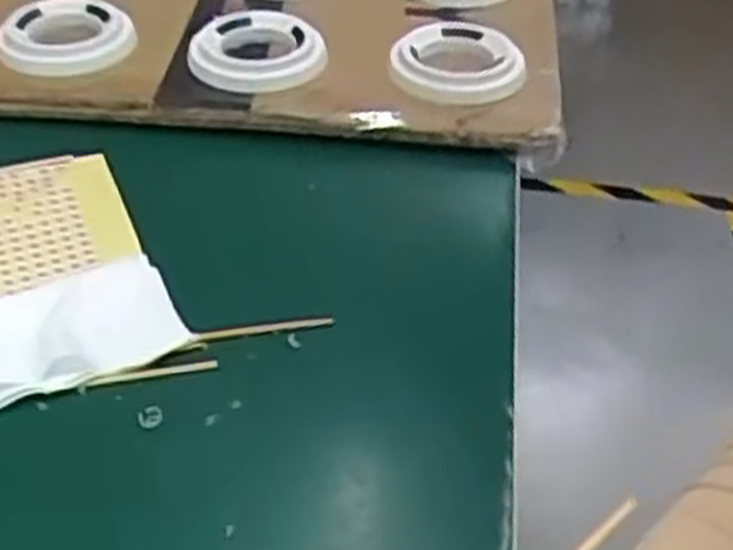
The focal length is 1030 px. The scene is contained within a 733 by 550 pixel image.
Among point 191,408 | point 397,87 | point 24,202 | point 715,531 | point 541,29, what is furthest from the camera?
point 541,29

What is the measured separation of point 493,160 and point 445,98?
1.78 inches

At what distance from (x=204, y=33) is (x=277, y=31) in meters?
0.044

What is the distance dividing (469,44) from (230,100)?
13.7cm

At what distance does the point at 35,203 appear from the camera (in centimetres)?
49.0

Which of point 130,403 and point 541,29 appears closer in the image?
point 130,403

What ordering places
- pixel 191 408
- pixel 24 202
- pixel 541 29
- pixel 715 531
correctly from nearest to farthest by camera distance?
pixel 715 531 → pixel 191 408 → pixel 24 202 → pixel 541 29

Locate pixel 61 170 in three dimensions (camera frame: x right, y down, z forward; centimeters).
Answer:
(-14.9, -5.0, 51.0)

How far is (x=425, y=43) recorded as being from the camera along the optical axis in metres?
0.566

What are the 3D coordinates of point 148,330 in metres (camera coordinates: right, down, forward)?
(-0.086, 0.022, 0.410)

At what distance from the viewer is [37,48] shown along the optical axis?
576mm

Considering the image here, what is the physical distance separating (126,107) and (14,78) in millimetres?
69

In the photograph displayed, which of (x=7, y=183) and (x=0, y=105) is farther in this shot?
(x=0, y=105)

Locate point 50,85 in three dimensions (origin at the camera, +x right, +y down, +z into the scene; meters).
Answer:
(-0.169, -0.101, 0.559)

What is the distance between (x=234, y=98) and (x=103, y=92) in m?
0.068

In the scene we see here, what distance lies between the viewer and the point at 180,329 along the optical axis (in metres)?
0.413

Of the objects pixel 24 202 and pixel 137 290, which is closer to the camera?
pixel 137 290

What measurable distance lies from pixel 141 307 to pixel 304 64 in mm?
201

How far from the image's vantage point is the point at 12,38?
1.884 ft

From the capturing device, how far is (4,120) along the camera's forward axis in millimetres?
557

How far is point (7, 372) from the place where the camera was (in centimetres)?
38.6

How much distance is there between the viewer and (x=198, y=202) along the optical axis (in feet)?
1.842

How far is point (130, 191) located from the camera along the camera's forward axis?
0.571m
